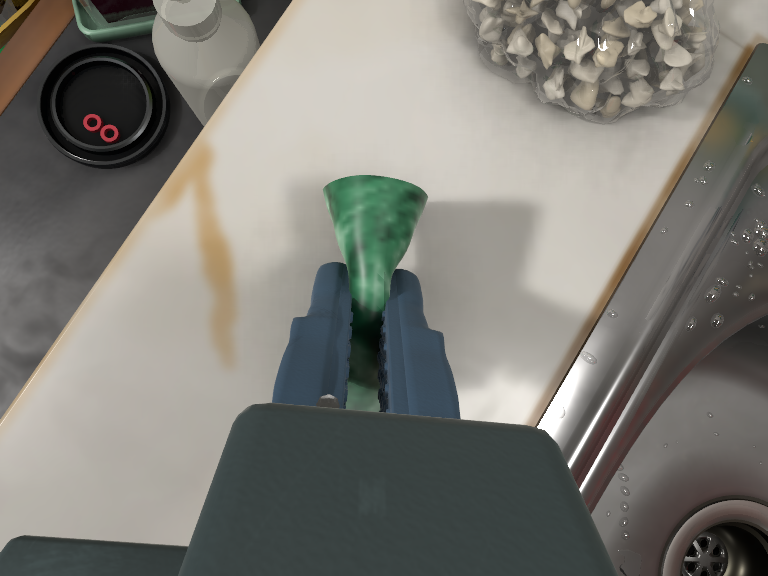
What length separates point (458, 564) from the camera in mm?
36

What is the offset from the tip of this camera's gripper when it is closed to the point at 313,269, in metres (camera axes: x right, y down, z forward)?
(-0.021, -0.007, 0.028)

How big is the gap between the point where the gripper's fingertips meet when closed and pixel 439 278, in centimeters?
4.2

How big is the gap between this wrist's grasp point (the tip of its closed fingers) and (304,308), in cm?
3.7

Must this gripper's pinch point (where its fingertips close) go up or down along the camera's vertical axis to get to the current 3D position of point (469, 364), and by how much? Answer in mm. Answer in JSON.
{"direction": "down", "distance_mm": 29}

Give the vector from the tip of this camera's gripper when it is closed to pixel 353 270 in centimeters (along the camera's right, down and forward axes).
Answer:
(-0.3, -0.5, -2.5)

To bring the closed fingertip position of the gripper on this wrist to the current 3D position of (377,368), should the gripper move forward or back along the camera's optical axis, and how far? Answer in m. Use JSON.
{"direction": "back", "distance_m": 0.021}

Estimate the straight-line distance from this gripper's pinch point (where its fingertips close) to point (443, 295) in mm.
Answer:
42

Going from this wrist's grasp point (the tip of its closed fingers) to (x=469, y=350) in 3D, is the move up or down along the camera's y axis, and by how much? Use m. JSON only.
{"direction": "down", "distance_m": 0.023}

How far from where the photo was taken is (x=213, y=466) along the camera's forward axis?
0.620ft

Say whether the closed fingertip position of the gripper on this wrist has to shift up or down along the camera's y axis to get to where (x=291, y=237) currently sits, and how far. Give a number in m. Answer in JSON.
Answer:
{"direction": "up", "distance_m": 0.019}

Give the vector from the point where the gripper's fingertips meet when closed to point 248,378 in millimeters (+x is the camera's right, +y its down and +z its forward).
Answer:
(-44, 33, 24)

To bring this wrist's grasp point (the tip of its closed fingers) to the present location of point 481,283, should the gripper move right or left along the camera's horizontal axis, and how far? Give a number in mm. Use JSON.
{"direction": "right", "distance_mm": 43}

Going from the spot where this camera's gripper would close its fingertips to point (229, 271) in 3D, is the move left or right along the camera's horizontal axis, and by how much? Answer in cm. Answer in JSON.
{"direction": "left", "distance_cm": 5.2}

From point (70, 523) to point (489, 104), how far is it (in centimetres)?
21.8

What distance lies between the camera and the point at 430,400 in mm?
105

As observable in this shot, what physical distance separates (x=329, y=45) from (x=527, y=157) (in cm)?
8.8

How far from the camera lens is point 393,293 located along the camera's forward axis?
149 millimetres

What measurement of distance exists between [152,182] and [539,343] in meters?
0.241

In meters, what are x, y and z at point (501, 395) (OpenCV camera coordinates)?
(0.045, 0.041, 0.199)
